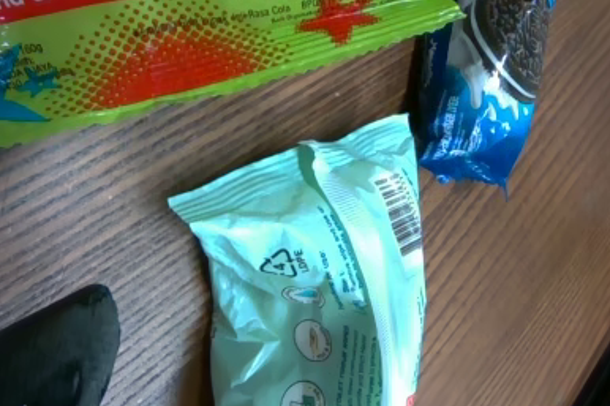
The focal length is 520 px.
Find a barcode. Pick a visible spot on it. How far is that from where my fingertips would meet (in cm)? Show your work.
Where the fingertips would meet: at (375, 315), depth ~ 9.5 cm
Barcode: at (395, 188), depth ~ 15.9 cm
Ahead = object depth - fingertip depth = 15.9 - 9.5 = 6.4 cm
Right of the fingertips ~ 0.6 cm
Down from the fingertips ~ -1.7 cm
Total distance = sqrt(ahead**2 + right**2 + down**2) = sqrt(6.4**2 + 0.6**2 + (-1.7)**2) = 6.6 cm
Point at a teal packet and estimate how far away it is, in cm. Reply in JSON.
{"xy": [307, 221], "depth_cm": 13.1}
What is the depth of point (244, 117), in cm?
16.1
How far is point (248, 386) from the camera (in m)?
0.147
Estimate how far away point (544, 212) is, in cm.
27.9
